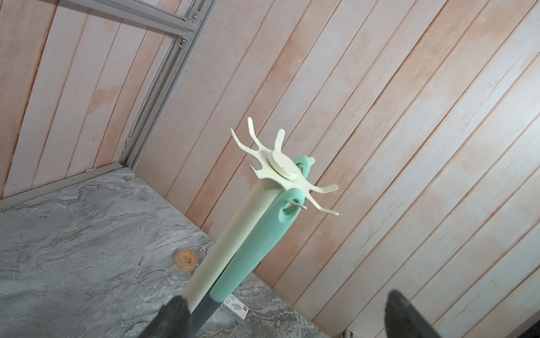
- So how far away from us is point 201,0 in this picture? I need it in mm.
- approximately 620mm
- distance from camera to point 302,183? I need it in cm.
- approximately 20.9cm
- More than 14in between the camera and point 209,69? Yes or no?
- yes
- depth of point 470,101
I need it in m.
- approximately 0.569m
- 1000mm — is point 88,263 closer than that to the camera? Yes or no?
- yes
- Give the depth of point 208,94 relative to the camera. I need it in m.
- approximately 0.707m
